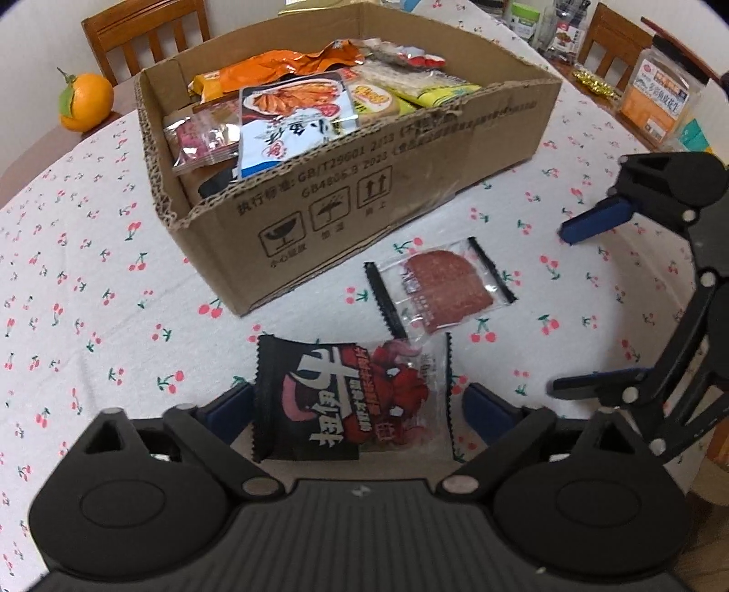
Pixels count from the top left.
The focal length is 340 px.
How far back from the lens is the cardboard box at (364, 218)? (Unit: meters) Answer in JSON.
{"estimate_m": 0.167}
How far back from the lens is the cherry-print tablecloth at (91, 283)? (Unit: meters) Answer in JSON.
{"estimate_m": 0.180}
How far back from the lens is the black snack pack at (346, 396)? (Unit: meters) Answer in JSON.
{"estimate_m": 0.137}
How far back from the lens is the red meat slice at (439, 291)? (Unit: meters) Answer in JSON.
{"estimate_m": 0.173}
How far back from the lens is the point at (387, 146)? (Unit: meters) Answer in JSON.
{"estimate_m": 0.132}
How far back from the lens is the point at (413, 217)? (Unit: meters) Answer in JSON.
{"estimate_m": 0.194}
